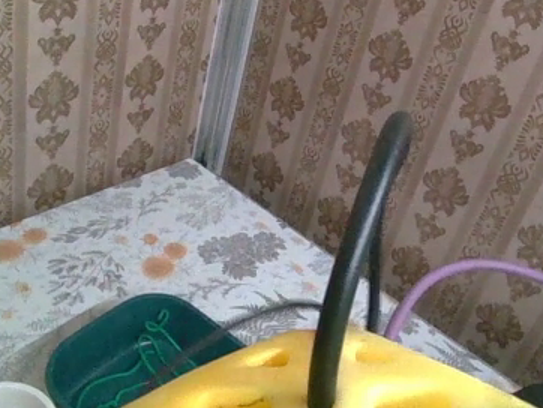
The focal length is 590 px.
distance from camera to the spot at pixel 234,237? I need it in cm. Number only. 84.8
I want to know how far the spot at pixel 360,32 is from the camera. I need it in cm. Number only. 76.6
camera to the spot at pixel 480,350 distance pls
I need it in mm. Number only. 816
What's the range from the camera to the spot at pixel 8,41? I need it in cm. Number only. 64.8
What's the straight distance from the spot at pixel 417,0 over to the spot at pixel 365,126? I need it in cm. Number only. 19.2
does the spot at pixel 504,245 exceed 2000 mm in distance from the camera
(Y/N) N
